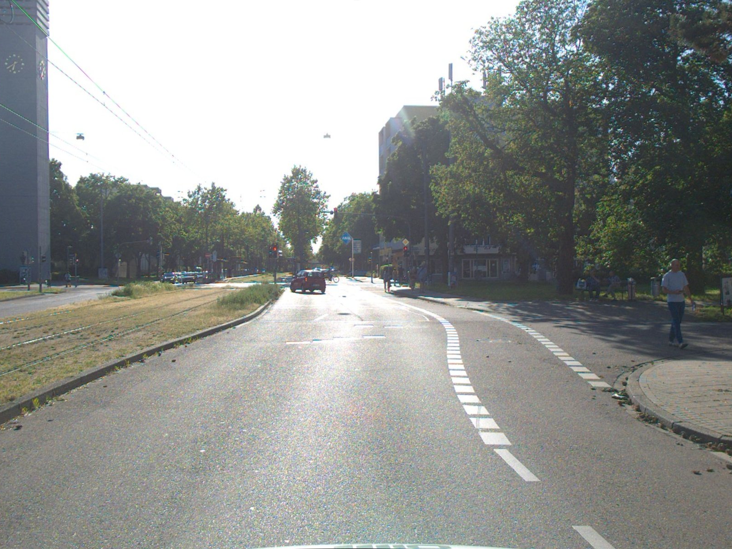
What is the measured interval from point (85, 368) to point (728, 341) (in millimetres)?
12837

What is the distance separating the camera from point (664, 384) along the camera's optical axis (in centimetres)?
985

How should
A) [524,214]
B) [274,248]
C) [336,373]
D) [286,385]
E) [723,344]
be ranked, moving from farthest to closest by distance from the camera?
[274,248] > [524,214] > [723,344] > [336,373] > [286,385]

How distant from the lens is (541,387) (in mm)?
10122

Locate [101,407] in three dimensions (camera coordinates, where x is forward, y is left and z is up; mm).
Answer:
(8319, 2999, -1438)

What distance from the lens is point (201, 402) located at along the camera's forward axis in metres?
8.63

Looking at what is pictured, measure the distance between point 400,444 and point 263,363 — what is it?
5904 mm

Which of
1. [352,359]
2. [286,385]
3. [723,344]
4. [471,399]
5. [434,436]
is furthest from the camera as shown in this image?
[723,344]

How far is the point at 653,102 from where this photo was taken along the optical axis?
32272 millimetres

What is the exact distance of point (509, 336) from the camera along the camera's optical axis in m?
17.4

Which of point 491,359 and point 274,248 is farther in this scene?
point 274,248

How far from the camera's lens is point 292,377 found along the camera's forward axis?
425 inches

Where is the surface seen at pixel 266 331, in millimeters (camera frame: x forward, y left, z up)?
(18651, 2517, -1359)

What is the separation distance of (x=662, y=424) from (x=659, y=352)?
22.2ft

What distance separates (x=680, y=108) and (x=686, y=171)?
2730mm

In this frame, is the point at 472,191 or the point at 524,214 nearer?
the point at 524,214

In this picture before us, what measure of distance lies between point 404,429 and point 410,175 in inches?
2154

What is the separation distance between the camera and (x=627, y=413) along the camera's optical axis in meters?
8.42

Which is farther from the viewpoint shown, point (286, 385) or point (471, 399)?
point (286, 385)

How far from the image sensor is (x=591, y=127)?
121 feet

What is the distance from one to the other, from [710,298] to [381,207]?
110 ft

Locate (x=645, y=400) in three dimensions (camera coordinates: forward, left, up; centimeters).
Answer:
(882, -331, -142)

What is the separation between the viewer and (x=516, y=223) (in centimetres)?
3709
